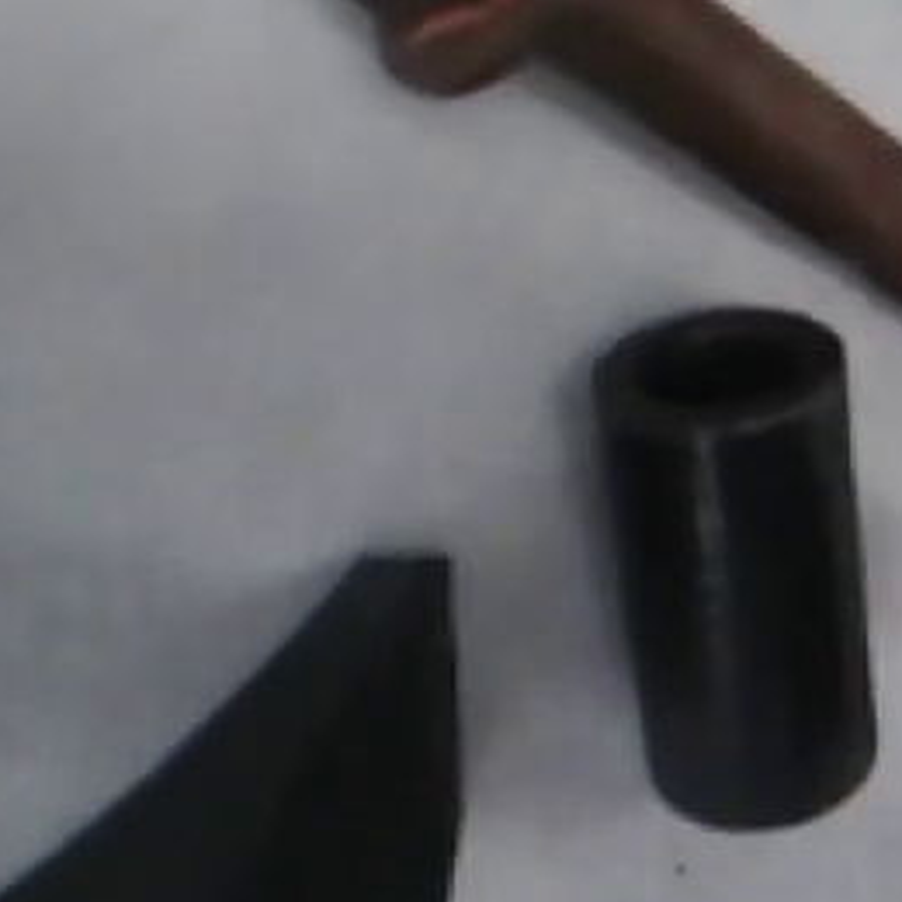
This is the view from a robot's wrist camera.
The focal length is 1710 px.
Input: Can the hand, opened 2.9 cm, get around the black sleeve at column 737, row 567?
Output: Yes
Input: Need to know how long the black sleeve at column 737, row 567 is before moving on. Give it in centimetres. A rough figure will do. Tell me briefly.
Output: close to 4 cm
Input: How far is the loose bolt at column 702, row 78 from where the picture was taken, in centimetres? A rough figure will do. Tell me briefly.
Output: Somewhere near 10 cm.
